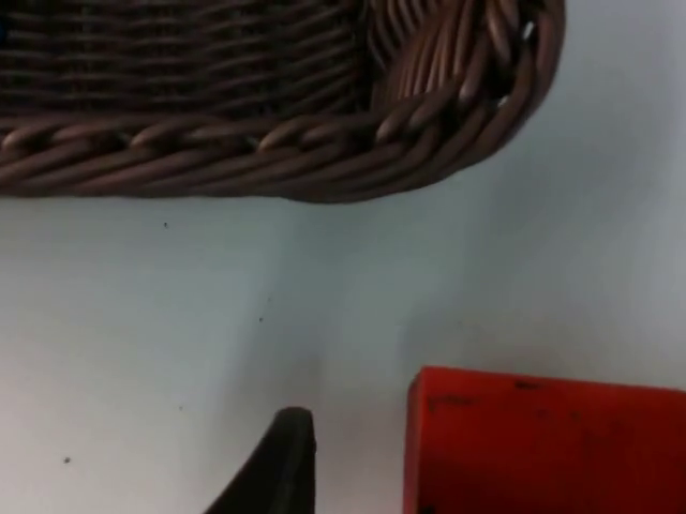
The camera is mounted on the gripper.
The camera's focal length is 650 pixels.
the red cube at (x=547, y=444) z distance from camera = 11.9 centimeters
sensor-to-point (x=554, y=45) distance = 11.8 centimeters
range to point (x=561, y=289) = 17.6 centimeters
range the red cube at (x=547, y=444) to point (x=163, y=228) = 11.7 centimeters
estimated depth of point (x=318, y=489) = 16.4 centimeters
